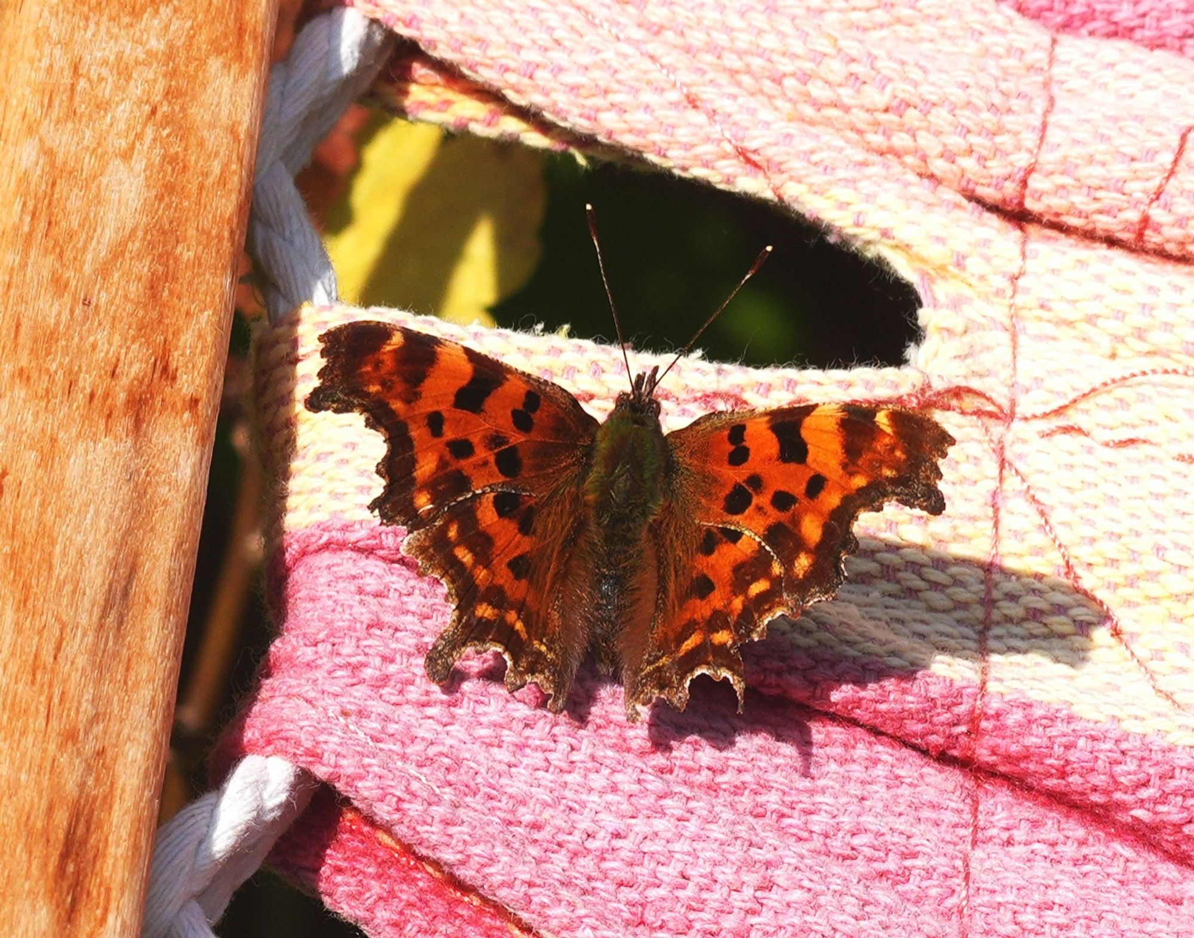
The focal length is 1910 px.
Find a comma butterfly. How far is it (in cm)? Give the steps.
Pixel: (612, 507)
Edges: (307, 402), (937, 512)
Span in the image = √((937 - 307)² + (512 - 402)²) = 640 px
Physical span ≈ 4.8 cm
Distance from the camera = focal length × physical span / span in the image = 1910 × 4.8 / 640 = 14.3 cm
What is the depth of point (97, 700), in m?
0.131
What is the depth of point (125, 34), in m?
0.142
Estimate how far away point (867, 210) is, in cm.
16.2
